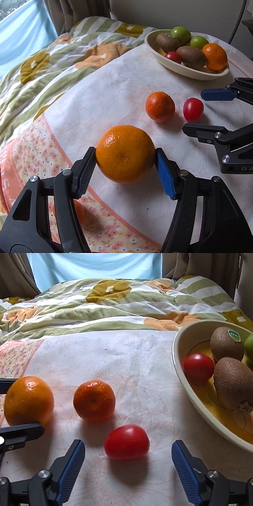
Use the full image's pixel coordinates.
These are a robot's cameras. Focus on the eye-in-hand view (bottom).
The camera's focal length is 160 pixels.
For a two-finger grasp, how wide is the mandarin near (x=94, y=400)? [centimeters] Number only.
3.7
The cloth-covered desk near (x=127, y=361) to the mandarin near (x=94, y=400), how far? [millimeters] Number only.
81
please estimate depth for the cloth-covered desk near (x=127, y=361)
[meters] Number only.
0.187
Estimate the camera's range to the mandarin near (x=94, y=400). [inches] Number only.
5.0
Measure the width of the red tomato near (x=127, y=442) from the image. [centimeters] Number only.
3.5
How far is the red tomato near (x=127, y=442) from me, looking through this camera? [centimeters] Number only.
10.9
